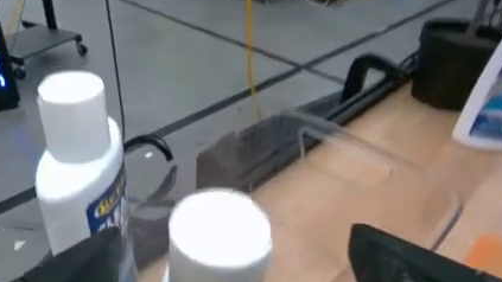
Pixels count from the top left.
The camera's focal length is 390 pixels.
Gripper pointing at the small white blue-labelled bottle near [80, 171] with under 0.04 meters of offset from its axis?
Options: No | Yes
No
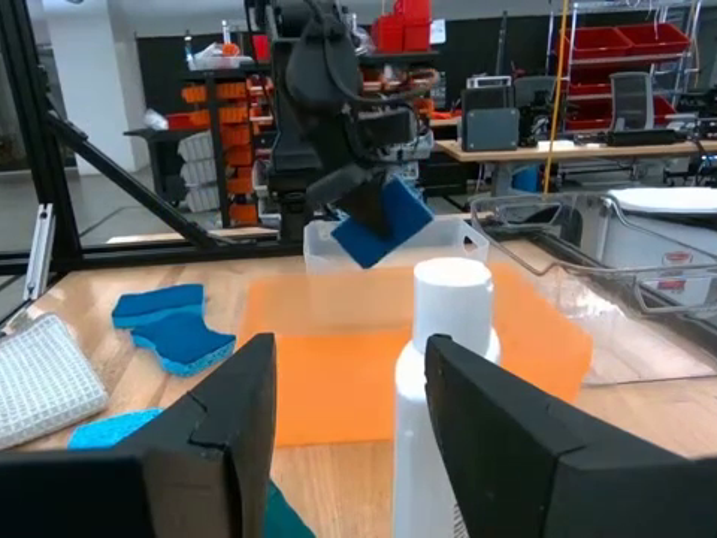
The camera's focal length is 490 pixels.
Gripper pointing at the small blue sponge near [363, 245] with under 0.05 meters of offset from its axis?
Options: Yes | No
No
